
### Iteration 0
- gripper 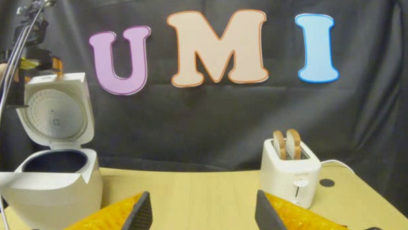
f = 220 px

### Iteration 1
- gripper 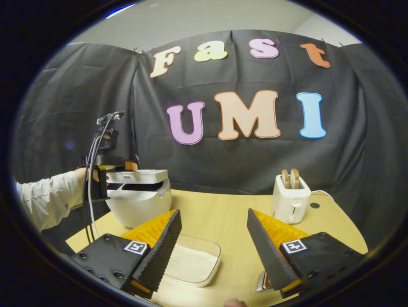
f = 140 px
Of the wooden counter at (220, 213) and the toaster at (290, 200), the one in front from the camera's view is the toaster.
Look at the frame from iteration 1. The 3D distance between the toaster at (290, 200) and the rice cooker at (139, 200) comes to 50.8 centimetres.
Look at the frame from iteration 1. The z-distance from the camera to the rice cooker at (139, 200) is 37.0 centimetres.
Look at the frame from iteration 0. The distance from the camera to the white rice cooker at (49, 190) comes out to 30.0 centimetres.
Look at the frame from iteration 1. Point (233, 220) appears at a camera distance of 49.8 centimetres.
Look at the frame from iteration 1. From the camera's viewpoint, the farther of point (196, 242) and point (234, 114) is point (234, 114).
